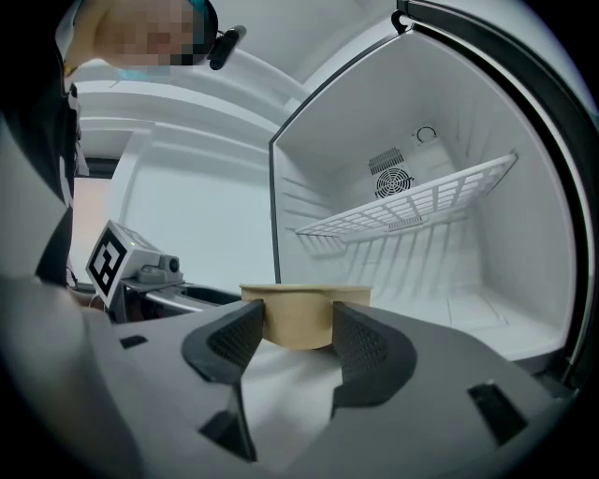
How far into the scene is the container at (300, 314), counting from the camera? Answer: Around 9.3 centimeters.
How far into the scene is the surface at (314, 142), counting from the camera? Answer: Around 32.1 centimeters.
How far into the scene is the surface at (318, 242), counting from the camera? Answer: Around 33.9 centimeters.
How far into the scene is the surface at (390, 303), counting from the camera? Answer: Around 28.1 centimeters.
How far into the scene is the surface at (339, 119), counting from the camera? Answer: Around 25.5 centimeters.
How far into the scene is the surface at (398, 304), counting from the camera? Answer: Around 26.7 centimeters.
